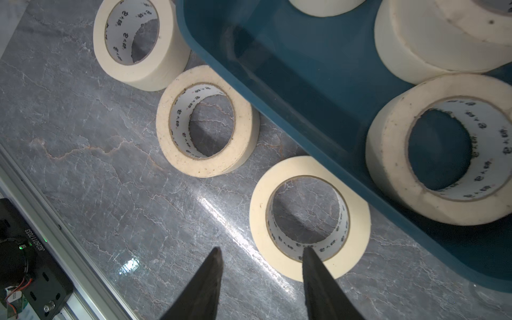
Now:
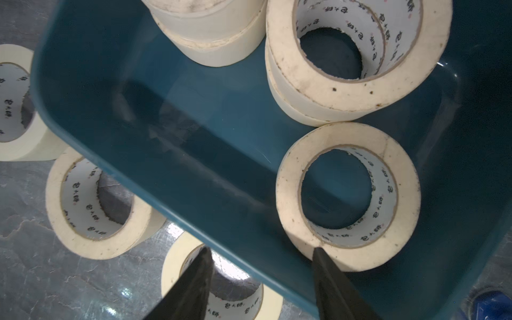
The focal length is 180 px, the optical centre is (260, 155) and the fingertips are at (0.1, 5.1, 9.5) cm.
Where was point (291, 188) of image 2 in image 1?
[400, 133]
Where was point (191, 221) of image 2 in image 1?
[307, 140]
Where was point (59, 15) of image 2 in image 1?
out of view
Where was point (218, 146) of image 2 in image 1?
[310, 93]
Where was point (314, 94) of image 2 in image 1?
[467, 26]
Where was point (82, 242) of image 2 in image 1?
[184, 159]
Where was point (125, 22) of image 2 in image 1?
out of view
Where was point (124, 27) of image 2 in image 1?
out of view
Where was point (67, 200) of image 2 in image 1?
[172, 122]
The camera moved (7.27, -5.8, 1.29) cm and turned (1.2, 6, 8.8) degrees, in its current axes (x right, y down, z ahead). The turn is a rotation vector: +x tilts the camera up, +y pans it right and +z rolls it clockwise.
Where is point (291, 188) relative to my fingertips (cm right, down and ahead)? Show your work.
Same point in image 1: (400, 133)
Lens distortion: small
Without the rotation = (400, 133) rotated by (-1.2, -6, -8.8) degrees = (367, 120)
Disparity in x = 367 - 291 = 76 px
Pixels from centre = 367 - 260 = 107 px
Depth = (focal length × move right - pixels from centre × move ahead) / disparity = (180 × 7.27 - 107 × 1.29) / 76 = (1308.6 - 138.03) / 76 = 1170.57 / 76 = 15.4 cm
Right of the camera ≈ 2.7 cm
Down from the camera ≈ 2.6 cm
From the fingertips = (right, down, depth) - fingertips = (2.7, 2.6, 15.4) - (0.1, 5.1, 9.5) = (2.6, -2.5, 5.9) cm
Between the fingers? no
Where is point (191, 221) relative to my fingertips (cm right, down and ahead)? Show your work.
Same point in image 1: (307, 140)
Lens distortion: small
Without the rotation = (307, 140) rotated by (-1.2, -6, -8.8) degrees = (285, 139)
Disparity in x = 285 - 191 = 94 px
Pixels from centre = 285 - 260 = 25 px
Depth = (focal length × move right - pixels from centre × move ahead) / disparity = (180 × 7.27 - 25 × 1.29) / 94 = (1308.6 - 32.25) / 94 = 1276.35 / 94 = 13.6 cm
Right of the camera ≈ -5.2 cm
Down from the camera ≈ 4.7 cm
From the fingertips = (right, down, depth) - fingertips = (-5.2, 4.7, 13.6) - (0.1, 5.1, 9.5) = (-5.3, -0.4, 4.1) cm
Between the fingers? no
